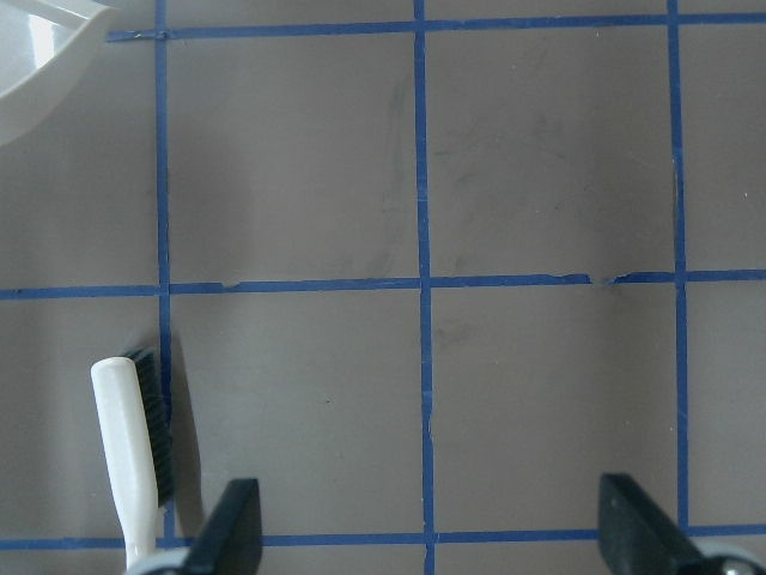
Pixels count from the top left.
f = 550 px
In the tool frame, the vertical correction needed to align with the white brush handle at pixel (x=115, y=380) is 4.8cm down.
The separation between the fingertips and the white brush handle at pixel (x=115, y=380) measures 39.1cm.
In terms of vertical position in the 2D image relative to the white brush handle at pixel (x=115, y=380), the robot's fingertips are further down.
